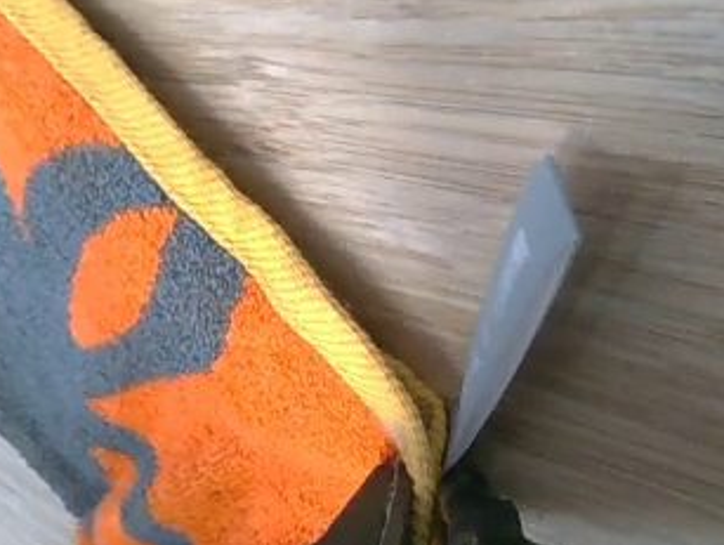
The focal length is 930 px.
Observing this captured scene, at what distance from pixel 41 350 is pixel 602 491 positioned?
0.470ft

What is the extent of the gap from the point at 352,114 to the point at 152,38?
4.5 centimetres

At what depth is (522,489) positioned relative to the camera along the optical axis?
0.455 ft

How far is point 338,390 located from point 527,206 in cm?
5.1

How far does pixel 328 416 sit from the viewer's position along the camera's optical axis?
0.152 meters

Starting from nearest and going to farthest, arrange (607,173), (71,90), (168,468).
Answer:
(607,173)
(71,90)
(168,468)

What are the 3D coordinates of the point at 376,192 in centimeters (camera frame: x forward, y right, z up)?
(13.3, 0.2, 1.1)

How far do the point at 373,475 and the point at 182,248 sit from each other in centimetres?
5.3

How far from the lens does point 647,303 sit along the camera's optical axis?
10.7cm

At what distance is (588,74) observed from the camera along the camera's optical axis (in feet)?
0.330

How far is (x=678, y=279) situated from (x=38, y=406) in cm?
17.8

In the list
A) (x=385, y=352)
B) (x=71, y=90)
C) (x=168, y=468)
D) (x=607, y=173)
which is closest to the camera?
(x=607, y=173)

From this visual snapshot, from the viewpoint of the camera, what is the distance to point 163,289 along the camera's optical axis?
170 mm

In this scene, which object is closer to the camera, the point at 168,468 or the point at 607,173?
the point at 607,173

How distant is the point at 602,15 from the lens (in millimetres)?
96

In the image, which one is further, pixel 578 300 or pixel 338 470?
pixel 338 470

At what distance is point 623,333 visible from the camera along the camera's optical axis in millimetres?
112

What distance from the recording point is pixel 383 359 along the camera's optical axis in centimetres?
14.1

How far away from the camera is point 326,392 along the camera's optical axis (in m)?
0.149

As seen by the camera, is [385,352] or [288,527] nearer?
[385,352]

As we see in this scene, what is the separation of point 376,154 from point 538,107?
2.9cm

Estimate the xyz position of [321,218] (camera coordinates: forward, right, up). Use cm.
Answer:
(14.5, -0.6, 0.8)

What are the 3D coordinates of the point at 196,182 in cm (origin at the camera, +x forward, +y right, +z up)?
(15.3, -2.6, 1.4)
